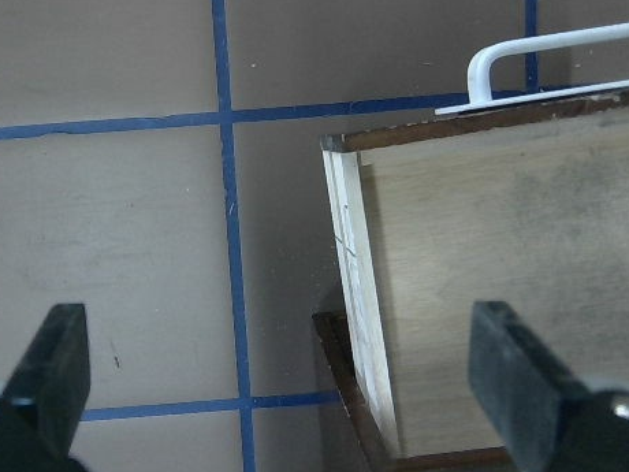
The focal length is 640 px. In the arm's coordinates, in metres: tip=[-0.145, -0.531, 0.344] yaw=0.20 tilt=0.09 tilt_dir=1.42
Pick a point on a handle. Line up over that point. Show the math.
Handle: at (606, 33)
Where the gripper would land: (243, 152)
Error right in the picture ≈ 0.199 m
Error up in the picture ≈ 0.080 m
Picture right, in the arm's axes = (cos(yaw), sin(yaw)) = (cos(0.20), sin(0.20)) = (0.980, 0.199)
Picture up, in the arm's axes = (-sin(yaw), cos(yaw)) = (-0.199, 0.980)
Move = error right * picture right + error up * picture up = 0.199 * (0.980, 0.199) + 0.080 * (-0.199, 0.980) = (0.179, 0.118) m
New position = tip + move = (-0.145, -0.531) + (0.179, 0.118) = (0.034, -0.413) m
Length of the move = sqrt(0.179^2 + 0.118^2) = 0.214 m
Lined up before moving (within 0.02 m)? 0.214 >= 0.02, so no
